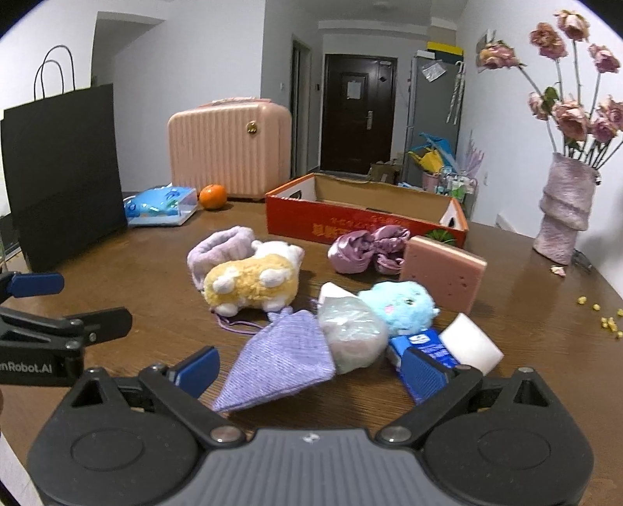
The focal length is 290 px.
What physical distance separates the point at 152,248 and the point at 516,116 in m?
1.710

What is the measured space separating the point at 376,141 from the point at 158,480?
5028 millimetres

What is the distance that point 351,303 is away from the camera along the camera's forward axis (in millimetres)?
252

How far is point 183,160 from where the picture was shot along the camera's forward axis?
643mm

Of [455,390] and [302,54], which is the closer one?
[455,390]

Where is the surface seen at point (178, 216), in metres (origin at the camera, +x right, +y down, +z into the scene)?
(-0.266, -0.128, 0.525)

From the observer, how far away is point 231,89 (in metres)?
2.419

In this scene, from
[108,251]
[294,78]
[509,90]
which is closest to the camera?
[108,251]

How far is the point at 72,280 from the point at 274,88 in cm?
313.4

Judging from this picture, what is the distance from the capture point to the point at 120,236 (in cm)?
49.8

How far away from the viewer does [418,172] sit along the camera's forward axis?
2778 millimetres

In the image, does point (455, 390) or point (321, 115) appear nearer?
point (455, 390)

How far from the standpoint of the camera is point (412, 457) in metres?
0.048

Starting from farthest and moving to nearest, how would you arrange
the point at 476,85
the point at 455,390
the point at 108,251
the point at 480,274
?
the point at 476,85 > the point at 108,251 > the point at 480,274 > the point at 455,390

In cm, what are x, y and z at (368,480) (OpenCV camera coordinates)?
(1.0, 3.6, 4.3)

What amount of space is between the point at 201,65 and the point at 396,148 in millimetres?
3276

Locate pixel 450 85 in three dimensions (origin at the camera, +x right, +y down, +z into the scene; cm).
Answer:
(141.7, -201.3, 221.8)

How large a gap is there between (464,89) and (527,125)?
1760mm

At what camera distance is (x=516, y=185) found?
3.722 ft

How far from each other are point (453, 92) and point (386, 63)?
80.80 inches

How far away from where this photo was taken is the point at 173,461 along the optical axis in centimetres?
4.3

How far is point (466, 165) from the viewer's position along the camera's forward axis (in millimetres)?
2149

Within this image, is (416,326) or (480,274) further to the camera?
(480,274)
